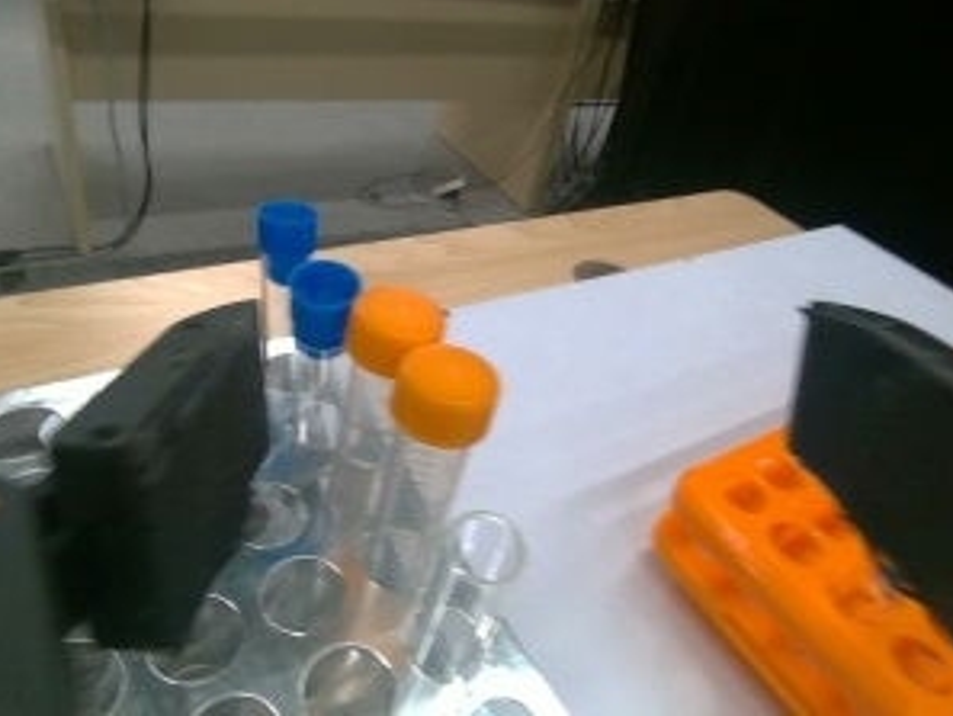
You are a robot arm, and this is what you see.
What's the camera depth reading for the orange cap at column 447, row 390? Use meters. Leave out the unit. 0.134
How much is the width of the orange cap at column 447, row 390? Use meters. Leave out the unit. 0.019
